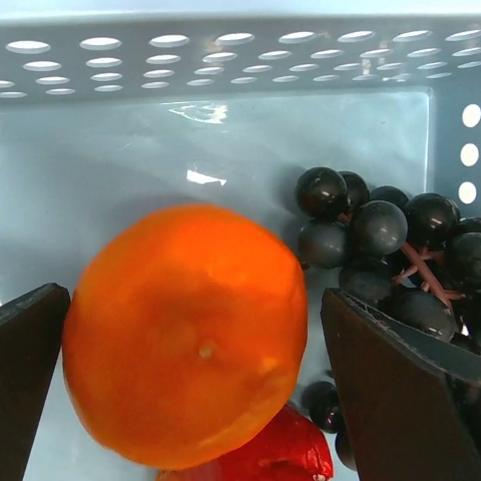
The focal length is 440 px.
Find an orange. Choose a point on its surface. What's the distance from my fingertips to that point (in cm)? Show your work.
Where the fingertips would meet: pixel (192, 295), depth ≈ 14.9 cm
Orange: pixel (183, 341), depth ≈ 11.8 cm
Ahead = object depth - fingertip depth = 11.8 - 14.9 = -3.1 cm
Right of the fingertips ≈ -0.1 cm
Down from the fingertips ≈ 0.9 cm
Total distance = √(ahead² + right² + down²) = √((-3.1)² + (-0.1)² + 0.9²) = 3.2 cm
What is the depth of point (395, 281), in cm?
14.2
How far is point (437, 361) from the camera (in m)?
0.082
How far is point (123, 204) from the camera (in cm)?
16.6
